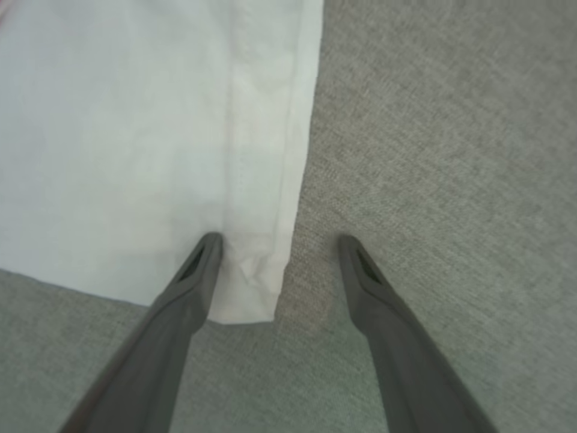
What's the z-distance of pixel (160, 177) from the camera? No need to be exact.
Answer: 10 centimeters
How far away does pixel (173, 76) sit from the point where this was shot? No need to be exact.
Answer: 9 centimeters
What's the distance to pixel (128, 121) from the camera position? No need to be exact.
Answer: 10 centimeters
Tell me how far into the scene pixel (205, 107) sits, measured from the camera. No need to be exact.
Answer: 10 centimeters
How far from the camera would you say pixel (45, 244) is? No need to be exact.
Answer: 10 centimeters
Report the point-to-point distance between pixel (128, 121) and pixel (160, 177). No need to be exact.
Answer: 2 centimeters
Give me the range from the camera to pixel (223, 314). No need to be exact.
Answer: 11 centimeters
